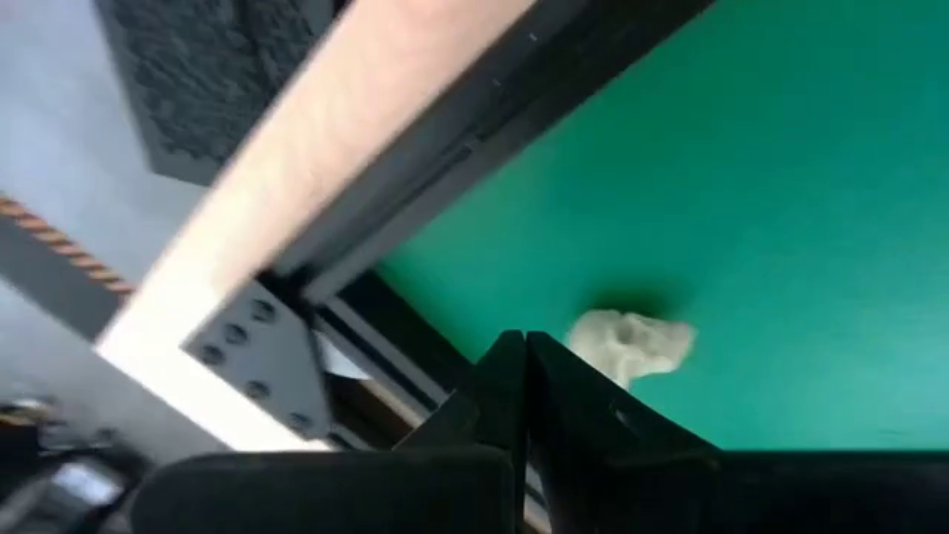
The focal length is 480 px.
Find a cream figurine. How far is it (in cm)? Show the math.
Position in the image: (630, 340)
Edge pixels: (566, 339), (683, 360)
Apparent size = sqrt((683 - 566)^2 + (360 - 339)^2) = 119 px
Real size: about 3.4 cm
Distance from the camera = focal length * real size / apparent size = 480 * 3.4 / 119 = 13.7 cm
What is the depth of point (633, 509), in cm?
4.8
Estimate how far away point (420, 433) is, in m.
0.063
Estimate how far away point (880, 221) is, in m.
0.114
